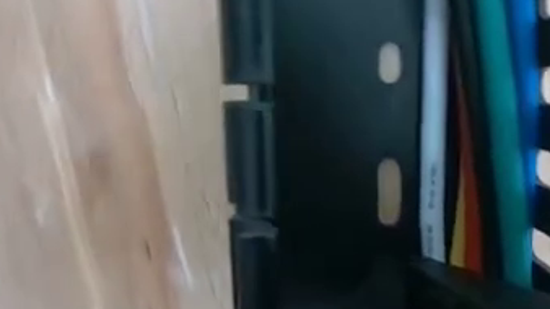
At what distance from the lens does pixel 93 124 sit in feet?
0.319

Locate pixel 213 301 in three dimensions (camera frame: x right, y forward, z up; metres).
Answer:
(-0.012, 0.104, -0.029)

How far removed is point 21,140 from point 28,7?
0.073ft

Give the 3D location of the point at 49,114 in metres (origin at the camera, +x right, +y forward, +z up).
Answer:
(-0.038, 0.097, 0.007)

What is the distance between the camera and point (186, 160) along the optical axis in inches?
3.87

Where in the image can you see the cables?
[490, 69]

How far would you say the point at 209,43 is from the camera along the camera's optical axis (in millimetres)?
96

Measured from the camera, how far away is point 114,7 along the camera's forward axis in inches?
3.71

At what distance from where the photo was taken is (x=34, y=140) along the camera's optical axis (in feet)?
0.322

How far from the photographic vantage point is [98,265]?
0.334 ft

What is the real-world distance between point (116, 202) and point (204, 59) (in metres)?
0.030

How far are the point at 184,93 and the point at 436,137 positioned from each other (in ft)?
0.153

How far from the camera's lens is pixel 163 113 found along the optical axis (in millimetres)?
97

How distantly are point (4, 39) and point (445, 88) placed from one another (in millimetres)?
76

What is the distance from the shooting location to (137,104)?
0.097m
